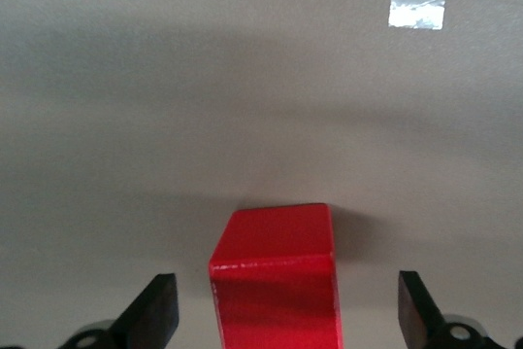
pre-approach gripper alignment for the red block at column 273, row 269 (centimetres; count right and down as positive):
-0.5, -1.5
